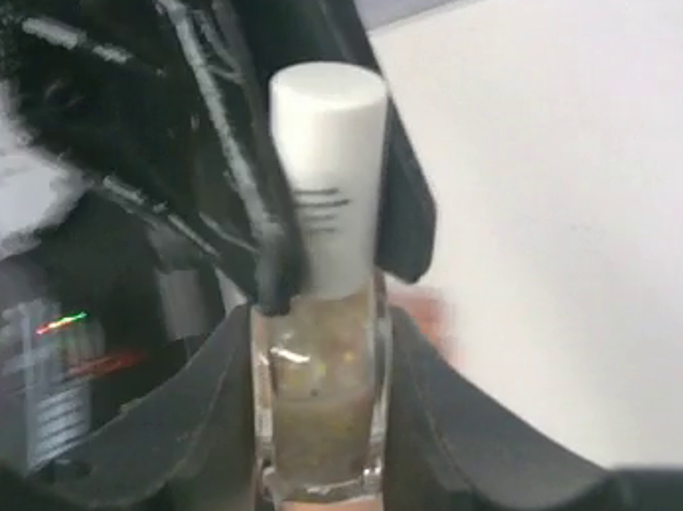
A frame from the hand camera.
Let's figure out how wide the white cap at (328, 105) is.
About 1.3 centimetres, judging by the image.
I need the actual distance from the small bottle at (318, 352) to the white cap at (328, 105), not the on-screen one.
About 3.5 centimetres apart.
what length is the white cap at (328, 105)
close to 3.3 centimetres
